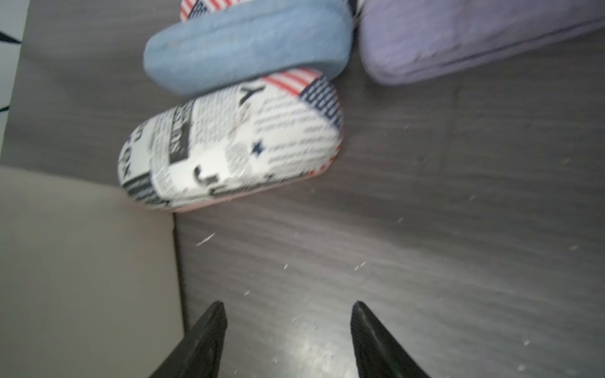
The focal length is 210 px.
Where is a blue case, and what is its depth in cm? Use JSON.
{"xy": [244, 43], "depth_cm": 13.3}
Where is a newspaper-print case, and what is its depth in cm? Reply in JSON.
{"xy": [229, 144], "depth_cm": 11.9}
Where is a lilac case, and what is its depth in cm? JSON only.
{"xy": [459, 35], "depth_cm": 11.3}
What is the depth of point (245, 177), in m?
0.121
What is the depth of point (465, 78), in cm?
14.2
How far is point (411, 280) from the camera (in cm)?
14.4
